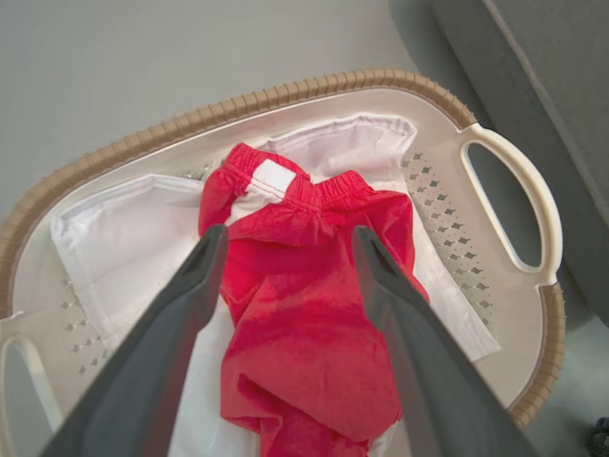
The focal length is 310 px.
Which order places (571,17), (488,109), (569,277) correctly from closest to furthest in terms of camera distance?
1. (571,17)
2. (488,109)
3. (569,277)

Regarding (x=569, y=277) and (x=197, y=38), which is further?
(x=569, y=277)

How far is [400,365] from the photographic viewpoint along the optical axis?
7.4cm

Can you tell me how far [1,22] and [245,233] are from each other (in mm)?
345

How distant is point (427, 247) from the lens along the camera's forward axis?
0.270m

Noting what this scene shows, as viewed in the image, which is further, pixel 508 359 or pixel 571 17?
pixel 571 17

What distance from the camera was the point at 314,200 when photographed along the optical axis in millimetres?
189

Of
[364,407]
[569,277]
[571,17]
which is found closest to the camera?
[364,407]

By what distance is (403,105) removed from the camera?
220mm

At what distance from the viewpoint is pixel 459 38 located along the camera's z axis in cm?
34.2

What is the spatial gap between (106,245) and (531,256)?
46.5 cm

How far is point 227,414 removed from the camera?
19.1 cm

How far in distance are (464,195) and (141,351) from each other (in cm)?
23.7

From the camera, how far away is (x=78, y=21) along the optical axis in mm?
286

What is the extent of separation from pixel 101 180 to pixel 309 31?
0.325 metres

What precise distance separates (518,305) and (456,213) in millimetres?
76

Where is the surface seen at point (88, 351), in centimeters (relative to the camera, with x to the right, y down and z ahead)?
(-13.0, 7.5, 17.6)

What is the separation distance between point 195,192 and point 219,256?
119 millimetres

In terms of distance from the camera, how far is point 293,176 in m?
0.181

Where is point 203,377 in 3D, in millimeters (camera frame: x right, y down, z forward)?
(-72, 106, 218)

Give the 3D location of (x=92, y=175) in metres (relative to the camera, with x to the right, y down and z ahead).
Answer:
(-0.107, -0.027, 0.147)

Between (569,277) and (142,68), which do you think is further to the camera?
(569,277)

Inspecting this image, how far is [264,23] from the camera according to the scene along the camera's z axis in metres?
0.350
